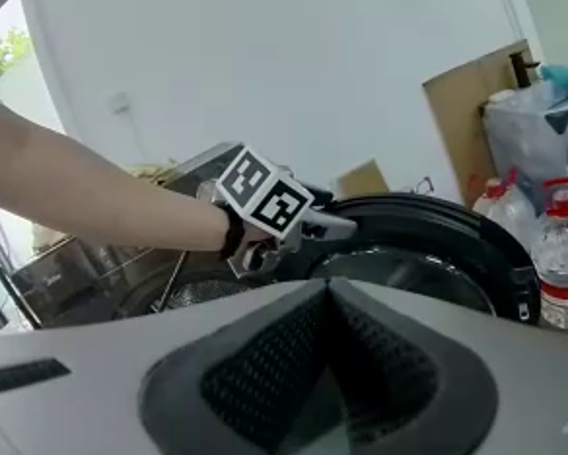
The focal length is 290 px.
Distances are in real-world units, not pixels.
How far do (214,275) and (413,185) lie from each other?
108.0cm

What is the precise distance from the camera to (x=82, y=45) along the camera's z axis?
1163mm

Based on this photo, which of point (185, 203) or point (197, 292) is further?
point (197, 292)

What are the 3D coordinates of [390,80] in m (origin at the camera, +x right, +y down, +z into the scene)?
(0.466, -0.635, 1.126)

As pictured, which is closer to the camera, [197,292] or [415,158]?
[197,292]

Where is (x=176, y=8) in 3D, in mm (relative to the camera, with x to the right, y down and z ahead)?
(-528, -932, 1056)

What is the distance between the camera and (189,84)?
121.1 centimetres

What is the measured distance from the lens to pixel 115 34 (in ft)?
3.70

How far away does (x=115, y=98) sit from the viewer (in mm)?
1270

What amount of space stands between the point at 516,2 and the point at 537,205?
99.6 cm

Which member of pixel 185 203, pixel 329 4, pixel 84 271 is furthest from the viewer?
pixel 329 4

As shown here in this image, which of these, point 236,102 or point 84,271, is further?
point 236,102

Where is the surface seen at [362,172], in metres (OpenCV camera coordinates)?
(0.359, -0.245, 1.301)

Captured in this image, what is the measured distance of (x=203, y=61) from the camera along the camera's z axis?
1.16 metres

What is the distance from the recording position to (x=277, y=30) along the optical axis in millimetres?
1068

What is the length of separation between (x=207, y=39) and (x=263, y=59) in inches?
10.81

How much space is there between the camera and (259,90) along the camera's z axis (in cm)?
119.6

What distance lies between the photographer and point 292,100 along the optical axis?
1.20 metres

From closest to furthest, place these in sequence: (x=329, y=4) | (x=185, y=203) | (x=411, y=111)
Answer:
(x=185, y=203) → (x=329, y=4) → (x=411, y=111)

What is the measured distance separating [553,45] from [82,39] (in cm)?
265.7

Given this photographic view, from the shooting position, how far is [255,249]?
39.2cm

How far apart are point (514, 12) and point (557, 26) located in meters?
0.56

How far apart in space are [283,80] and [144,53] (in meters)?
0.67
